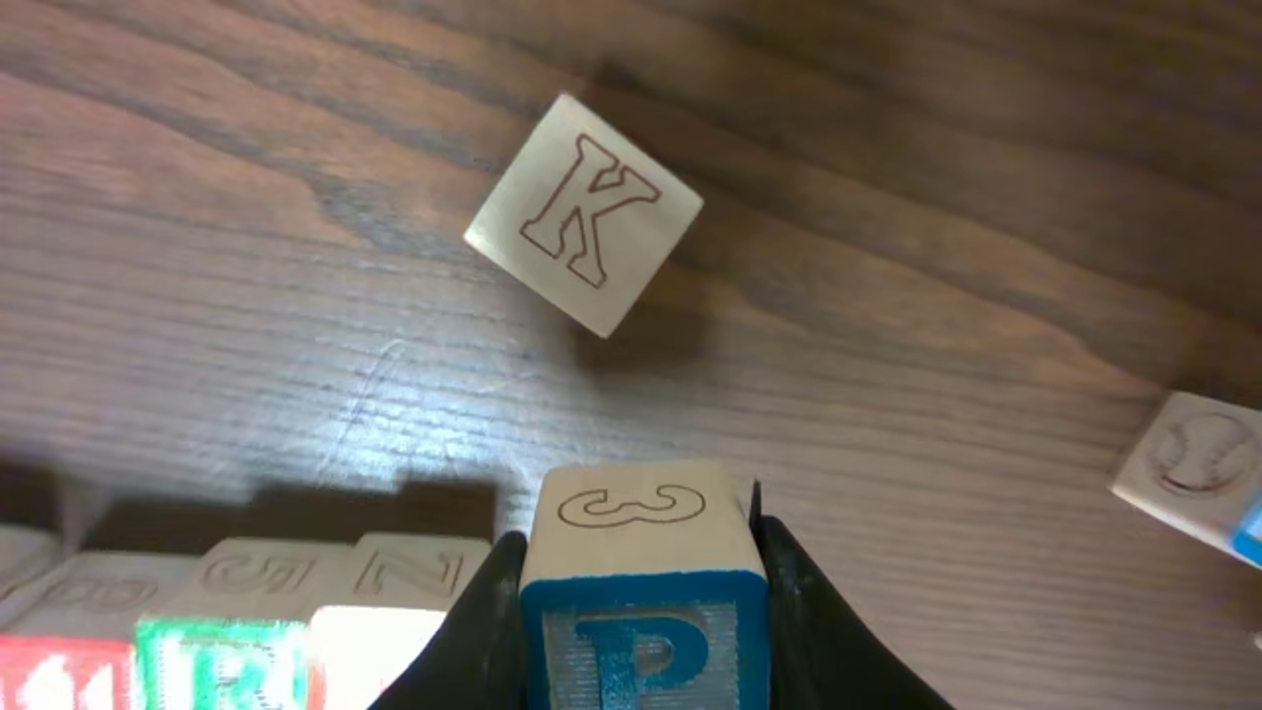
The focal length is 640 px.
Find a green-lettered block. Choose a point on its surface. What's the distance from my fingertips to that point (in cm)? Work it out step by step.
Where the fingertips would meet: pixel (623, 586), depth ~ 9.5 cm
Green-lettered block: pixel (221, 663), depth ~ 11.6 cm
Forward = object depth - fingertip depth = 11.6 - 9.5 = 2.1 cm
Right of the fingertips ~ -7.3 cm
Down from the fingertips ~ 2.2 cm
Distance = sqrt(forward**2 + right**2 + down**2) = sqrt(2.1**2 + (-7.3)**2 + 2.2**2) = 7.9 cm
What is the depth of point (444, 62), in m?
0.128
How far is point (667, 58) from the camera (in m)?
0.132
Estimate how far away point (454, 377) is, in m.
0.140
